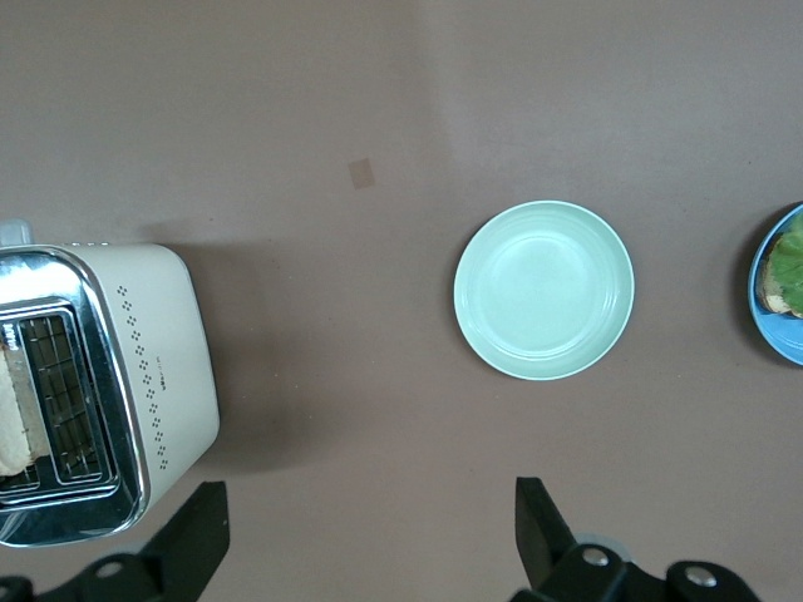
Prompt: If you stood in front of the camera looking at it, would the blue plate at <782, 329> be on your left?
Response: yes

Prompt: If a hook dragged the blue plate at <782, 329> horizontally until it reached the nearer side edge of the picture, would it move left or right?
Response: right

